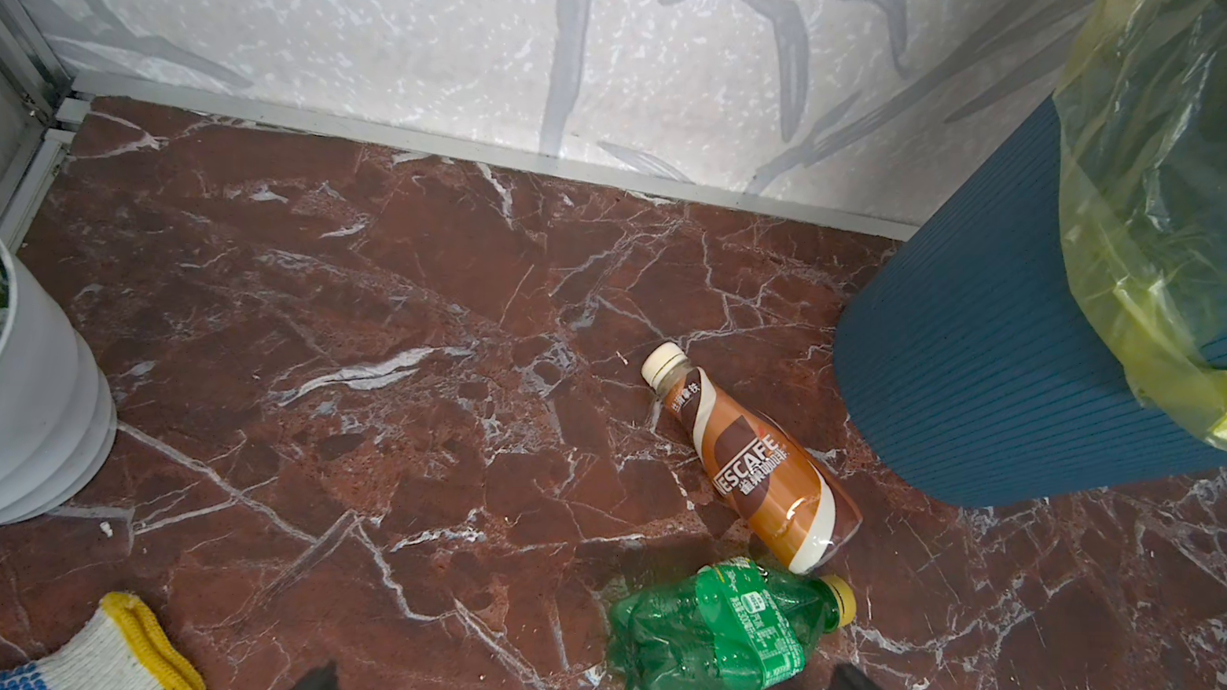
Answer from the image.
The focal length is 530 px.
Rotate this image 180 degrees: would the crushed green bottle at pixel <714, 636> then appear higher than the labelled bottle at pixel <798, 508>?
Options: yes | no
yes

Which way must the camera pan, right or left, for the labelled bottle at pixel <798, 508> to leave the frame without ever passing the middle?
Options: right | left
left

